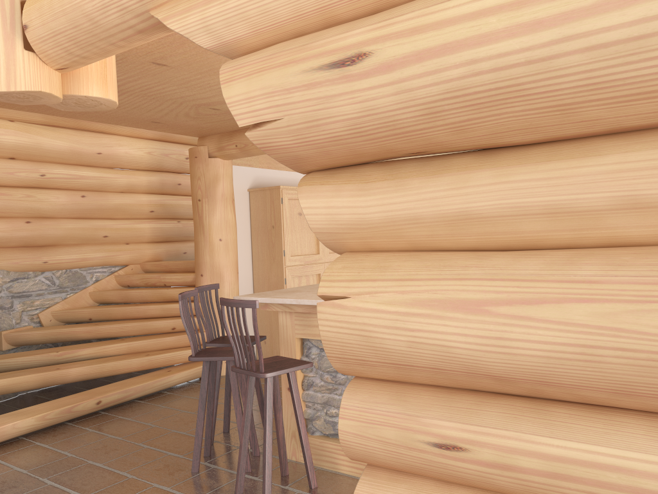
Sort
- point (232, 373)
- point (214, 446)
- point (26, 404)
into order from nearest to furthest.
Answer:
point (232, 373) → point (214, 446) → point (26, 404)

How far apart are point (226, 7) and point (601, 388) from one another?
6.29 ft

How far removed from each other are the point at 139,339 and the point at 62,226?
5.60 ft

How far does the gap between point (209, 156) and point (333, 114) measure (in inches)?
221

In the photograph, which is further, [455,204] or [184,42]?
[184,42]

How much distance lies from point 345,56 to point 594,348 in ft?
3.78

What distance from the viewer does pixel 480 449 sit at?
1691 mm

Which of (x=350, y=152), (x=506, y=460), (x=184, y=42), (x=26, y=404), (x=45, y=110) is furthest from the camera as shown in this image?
(x=26, y=404)

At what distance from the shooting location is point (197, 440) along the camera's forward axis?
13.8 feet

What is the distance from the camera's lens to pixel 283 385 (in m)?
4.38

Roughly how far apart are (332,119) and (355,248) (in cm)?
48

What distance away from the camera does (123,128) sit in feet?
25.3

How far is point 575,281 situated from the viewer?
1528 millimetres

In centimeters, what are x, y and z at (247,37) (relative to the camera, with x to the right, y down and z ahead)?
(-33, -85, 231)

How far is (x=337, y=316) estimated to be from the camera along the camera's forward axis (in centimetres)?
194

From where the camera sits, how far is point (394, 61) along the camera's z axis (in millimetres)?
1748

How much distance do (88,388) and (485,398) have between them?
619 centimetres

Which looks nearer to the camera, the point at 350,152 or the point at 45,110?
the point at 350,152

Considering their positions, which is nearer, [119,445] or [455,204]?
[455,204]

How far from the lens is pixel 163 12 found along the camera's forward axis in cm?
257

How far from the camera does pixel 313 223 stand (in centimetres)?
214

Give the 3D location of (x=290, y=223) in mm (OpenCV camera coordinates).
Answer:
(-523, -321, 7800)

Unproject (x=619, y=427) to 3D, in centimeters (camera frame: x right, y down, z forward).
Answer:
(77, 48, 152)
